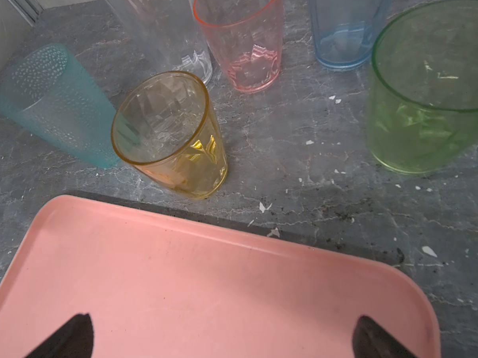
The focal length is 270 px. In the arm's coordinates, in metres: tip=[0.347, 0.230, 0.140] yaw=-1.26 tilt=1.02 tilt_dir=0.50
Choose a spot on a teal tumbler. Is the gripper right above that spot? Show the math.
Teal tumbler: pixel (49, 96)
Going straight down, the gripper lands at: (269, 333)
Error right in the picture ≈ -0.151 m
Error up in the picture ≈ 0.164 m
Picture right, in the arm's axes = (cos(yaw), sin(yaw)) = (cos(-1.26), sin(-1.26)) = (0.306, -0.952)
Picture up, in the arm's axes = (-sin(yaw), cos(yaw)) = (0.952, 0.306)
Move = error right × picture right + error up × picture up = -0.151 × (0.306, -0.952) + 0.164 × (0.952, 0.306) = (0.110, 0.194) m
Goal = tip + move = (0.347, 0.230) + (0.110, 0.194) = (0.457, 0.424) m
Length of the move = √(0.110² + 0.194²) = 0.223 m
Lined up (within 0.02 m)? 0.223 ≥ 0.02, so no
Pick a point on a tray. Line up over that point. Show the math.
Tray: pixel (224, 312)
Going straight down, the gripper lands at: (269, 333)
Error right in the picture ≈ -0.034 m
Error up in the picture ≈ 0.014 m
Picture right, in the arm's axes = (cos(yaw), sin(yaw)) = (cos(-1.26), sin(-1.26)) = (0.306, -0.952)
Picture up, in the arm's axes = (-sin(yaw), cos(yaw)) = (0.952, 0.306)
Move = error right × picture right + error up × picture up = -0.034 × (0.306, -0.952) + 0.014 × (0.952, 0.306) = (0.003, 0.037) m
Goal = tip + move = (0.347, 0.230) + (0.003, 0.037) = (0.350, 0.267) m
Length of the move = √(0.003² + 0.037²) = 0.037 m
Lined up already (within 0.02 m)? 0.037 ≥ 0.02, so no
